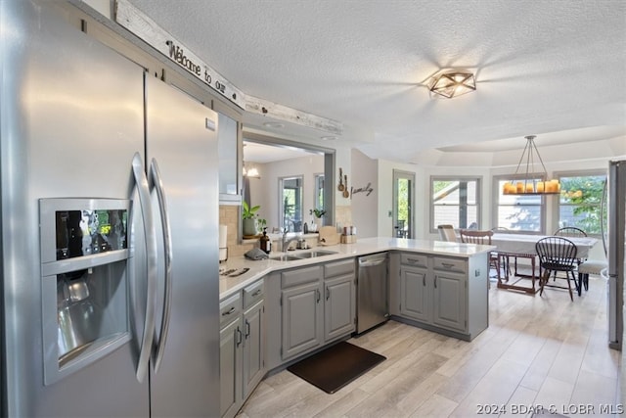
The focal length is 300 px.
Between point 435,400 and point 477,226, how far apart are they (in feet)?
19.6

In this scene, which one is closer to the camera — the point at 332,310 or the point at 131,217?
the point at 131,217

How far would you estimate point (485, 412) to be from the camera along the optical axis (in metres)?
2.07

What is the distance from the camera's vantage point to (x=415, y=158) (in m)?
6.32

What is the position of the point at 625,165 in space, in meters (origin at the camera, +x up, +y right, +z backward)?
(0.42, 3.05, -2.97)

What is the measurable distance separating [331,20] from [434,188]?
253 inches

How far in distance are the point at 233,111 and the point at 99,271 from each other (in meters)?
1.89

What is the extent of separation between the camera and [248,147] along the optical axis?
5.89 meters

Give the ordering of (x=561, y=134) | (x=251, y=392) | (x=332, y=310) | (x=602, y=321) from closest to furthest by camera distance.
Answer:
(x=251, y=392) < (x=332, y=310) < (x=602, y=321) < (x=561, y=134)

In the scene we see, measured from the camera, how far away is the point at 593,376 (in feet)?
8.09

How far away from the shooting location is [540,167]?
6.68 meters

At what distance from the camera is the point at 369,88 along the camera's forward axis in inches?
101

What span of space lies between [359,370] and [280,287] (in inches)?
38.8

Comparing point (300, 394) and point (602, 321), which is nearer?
point (300, 394)

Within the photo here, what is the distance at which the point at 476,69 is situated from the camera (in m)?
2.20

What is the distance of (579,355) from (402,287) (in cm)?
166

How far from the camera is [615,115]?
3.21 m

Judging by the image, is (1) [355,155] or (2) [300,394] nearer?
(2) [300,394]

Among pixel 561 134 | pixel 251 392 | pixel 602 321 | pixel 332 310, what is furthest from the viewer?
pixel 561 134

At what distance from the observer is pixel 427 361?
2744 millimetres

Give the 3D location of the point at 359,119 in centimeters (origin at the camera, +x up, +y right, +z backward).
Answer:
(102, 53, -350)

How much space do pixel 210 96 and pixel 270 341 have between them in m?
1.93

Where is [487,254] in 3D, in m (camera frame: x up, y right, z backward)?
(-0.52, 2.02, -3.52)
